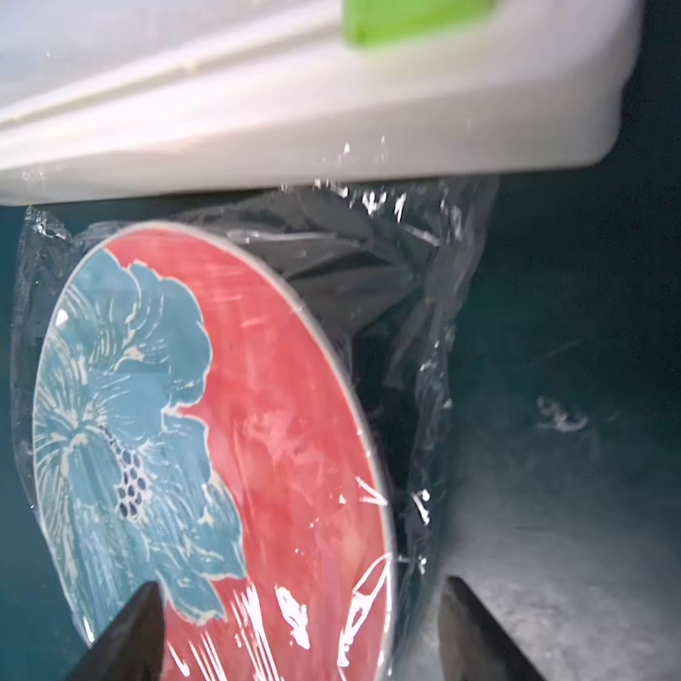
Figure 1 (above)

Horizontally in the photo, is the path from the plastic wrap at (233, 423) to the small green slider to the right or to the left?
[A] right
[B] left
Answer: [A] right
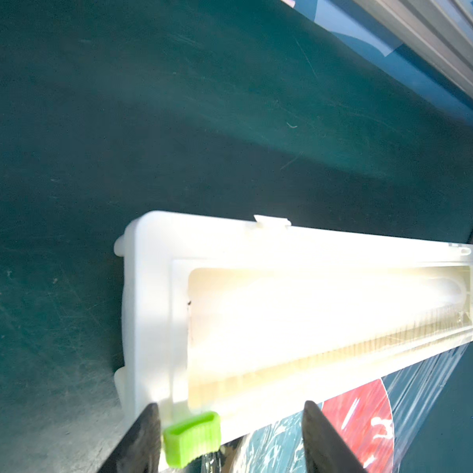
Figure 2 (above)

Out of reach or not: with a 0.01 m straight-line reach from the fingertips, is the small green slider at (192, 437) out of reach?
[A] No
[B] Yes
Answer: [B] Yes
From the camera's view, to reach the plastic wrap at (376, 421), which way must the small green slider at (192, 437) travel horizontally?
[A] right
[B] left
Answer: [A] right
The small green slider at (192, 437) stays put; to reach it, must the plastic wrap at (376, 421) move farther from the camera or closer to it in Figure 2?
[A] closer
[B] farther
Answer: [A] closer
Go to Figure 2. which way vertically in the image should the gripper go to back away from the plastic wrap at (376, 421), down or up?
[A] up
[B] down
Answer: [A] up
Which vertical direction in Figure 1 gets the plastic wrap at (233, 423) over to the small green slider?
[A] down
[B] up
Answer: [B] up
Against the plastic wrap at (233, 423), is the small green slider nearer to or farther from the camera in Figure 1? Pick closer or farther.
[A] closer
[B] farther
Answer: [A] closer
